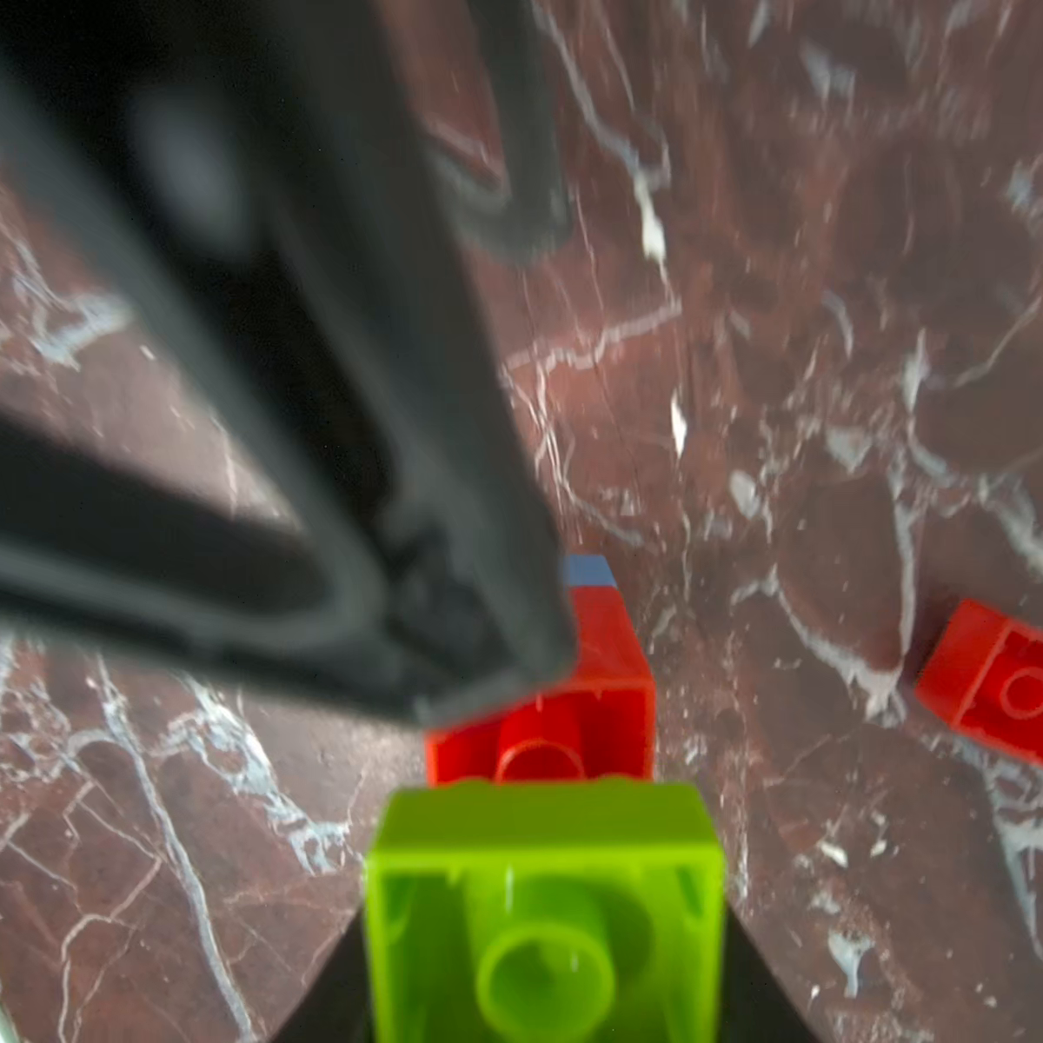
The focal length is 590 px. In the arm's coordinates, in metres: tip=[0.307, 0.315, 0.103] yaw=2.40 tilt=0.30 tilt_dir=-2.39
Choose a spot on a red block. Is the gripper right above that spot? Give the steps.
Red block: at (1011, 686)
Going straight down, the gripper lands at: (540, 632)
Error right in the picture ≈ 0.130 m
Error up in the picture ≈ -0.004 m
Picture right, in the arm's axes = (cos(yaw), sin(yaw)) = (cos(2.40), sin(2.40)) = (-0.737, 0.675)
Picture up, in the arm's axes = (-sin(yaw), cos(yaw)) = (-0.675, -0.737)
Move = error right × picture right + error up × picture up = 0.130 × (-0.737, 0.675) + (-0.004) × (-0.675, -0.737) = (-0.093, 0.091) m
Target = tip + move = (0.307, 0.315) + (-0.093, 0.091) = (0.214, 0.406) m
Length of the move = √((-0.093)² + 0.091²) = 0.130 m
Lined up (within 0.02 m)? 0.130 ≥ 0.02, so no
